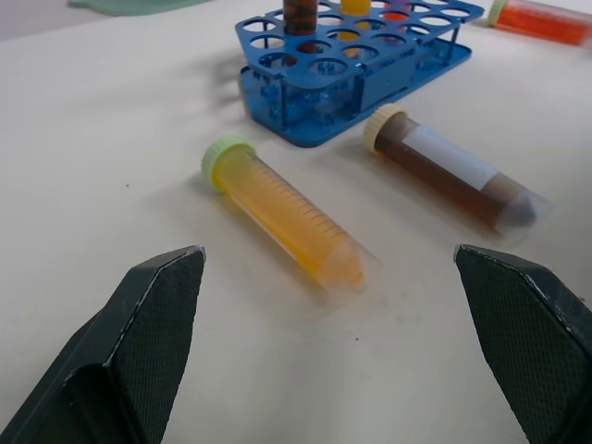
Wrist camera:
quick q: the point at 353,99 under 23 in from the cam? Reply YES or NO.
YES
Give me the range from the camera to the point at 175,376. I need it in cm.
Its depth is about 7.9 cm.
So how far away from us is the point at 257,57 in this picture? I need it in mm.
I'd say 261 mm.
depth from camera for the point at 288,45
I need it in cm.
About 27.6 cm from the camera.
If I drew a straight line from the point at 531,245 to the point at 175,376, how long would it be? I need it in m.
Around 0.203 m.
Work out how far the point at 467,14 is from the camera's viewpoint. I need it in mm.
Depth: 331 mm.
